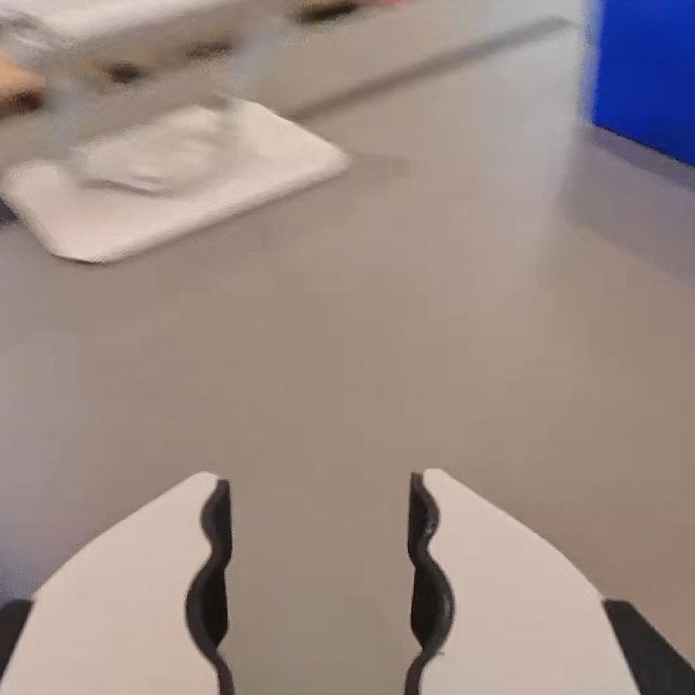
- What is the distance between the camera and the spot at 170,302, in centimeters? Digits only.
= 43.5
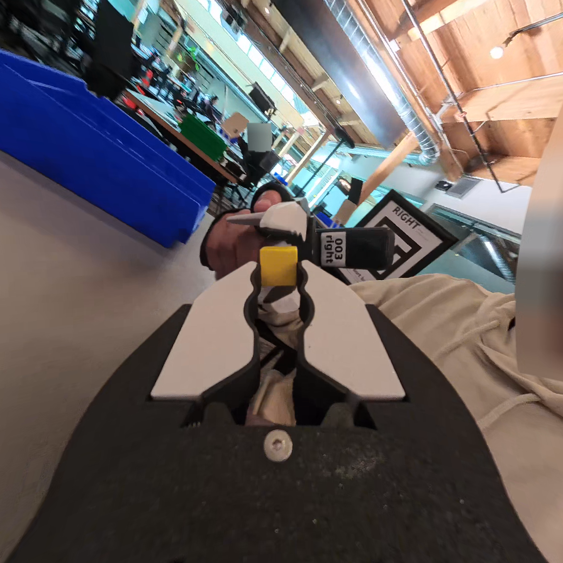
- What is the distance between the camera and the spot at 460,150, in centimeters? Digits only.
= 398.2
